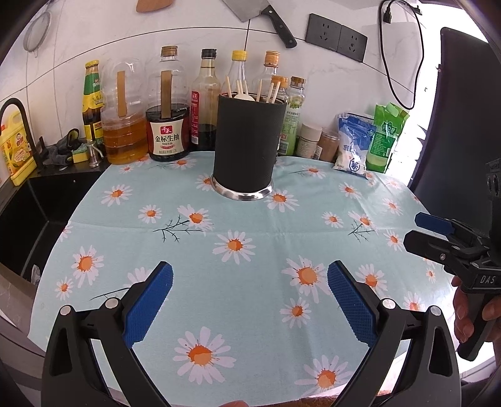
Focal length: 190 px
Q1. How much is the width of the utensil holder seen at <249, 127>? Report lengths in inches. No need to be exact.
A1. 4 inches.

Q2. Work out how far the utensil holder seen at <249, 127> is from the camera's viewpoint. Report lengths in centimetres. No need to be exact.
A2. 25 centimetres.

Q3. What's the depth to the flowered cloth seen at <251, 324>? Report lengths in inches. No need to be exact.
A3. 7 inches.

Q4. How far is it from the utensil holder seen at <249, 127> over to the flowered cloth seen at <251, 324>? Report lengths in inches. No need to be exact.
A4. 10 inches.

